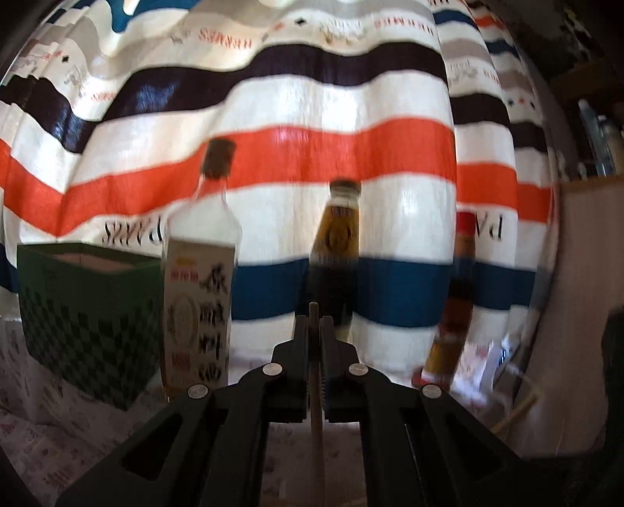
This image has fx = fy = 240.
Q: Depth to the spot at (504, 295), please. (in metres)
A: 0.249 m
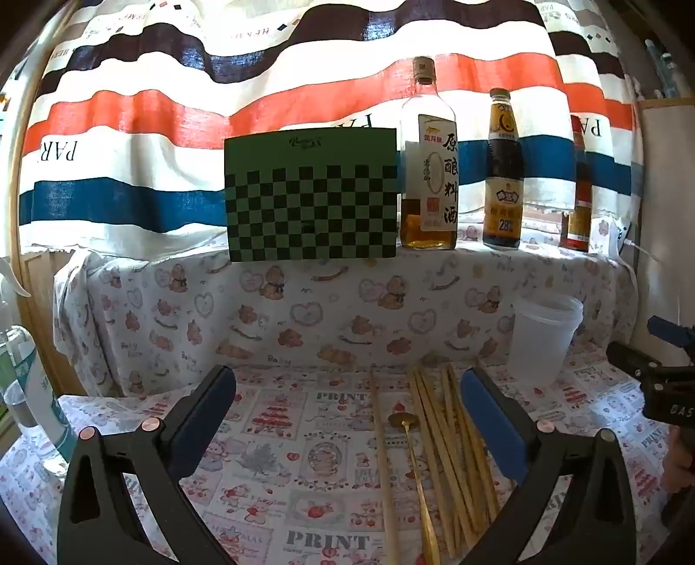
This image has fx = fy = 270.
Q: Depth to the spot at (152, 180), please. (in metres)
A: 0.262 m
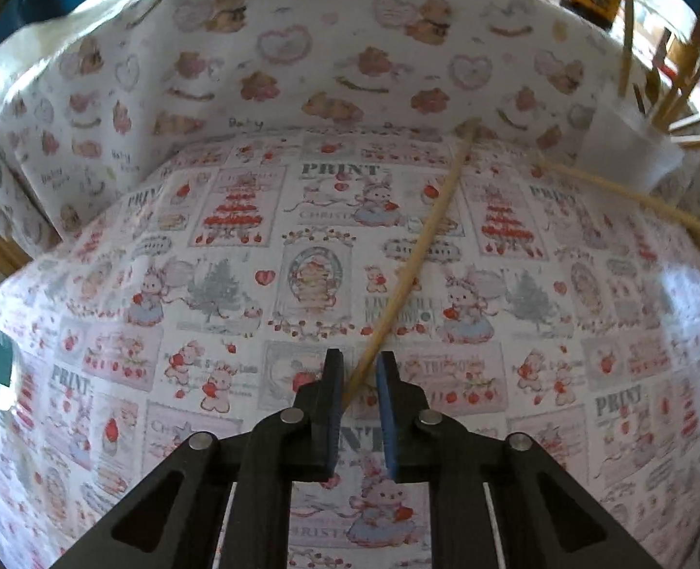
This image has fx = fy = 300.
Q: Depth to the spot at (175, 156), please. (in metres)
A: 0.213 m
